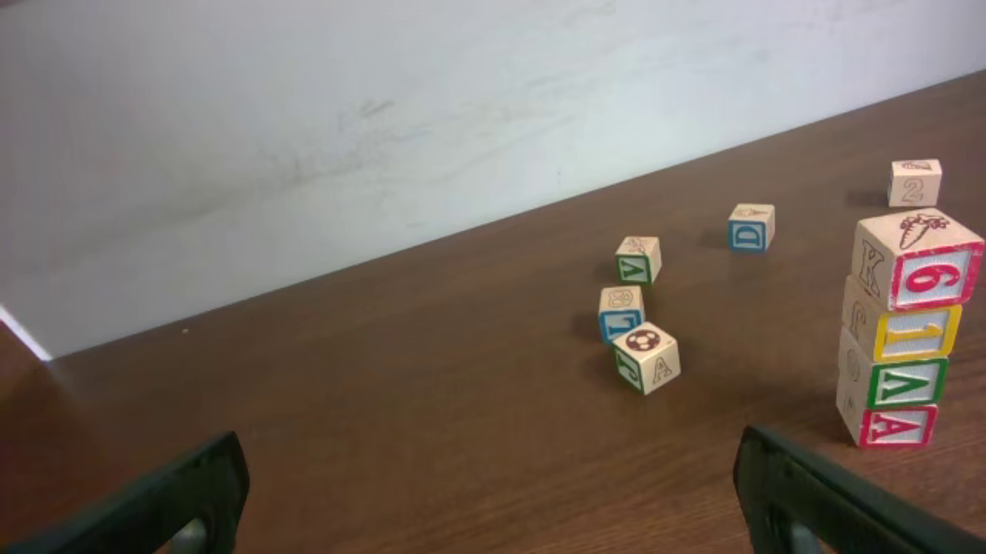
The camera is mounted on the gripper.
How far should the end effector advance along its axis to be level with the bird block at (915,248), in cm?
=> 10.9 centimetres.
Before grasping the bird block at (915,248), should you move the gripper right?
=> Yep.
